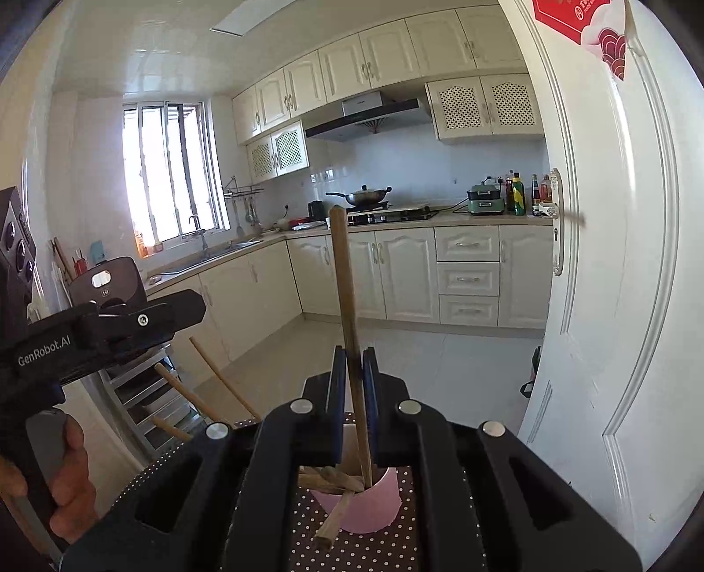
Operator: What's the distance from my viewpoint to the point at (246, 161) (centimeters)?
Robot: The point at (246, 161) sits about 235.0 cm away.
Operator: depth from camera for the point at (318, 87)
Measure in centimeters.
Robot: I'd estimate 164.5 cm.
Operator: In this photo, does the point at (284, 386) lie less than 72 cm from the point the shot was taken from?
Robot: Nope.
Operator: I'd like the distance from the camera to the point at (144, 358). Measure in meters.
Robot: Roughly 0.690 m.
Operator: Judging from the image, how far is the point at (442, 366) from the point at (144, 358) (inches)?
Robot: approx 56.3 in
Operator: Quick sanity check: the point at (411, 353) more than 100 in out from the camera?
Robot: Nope.
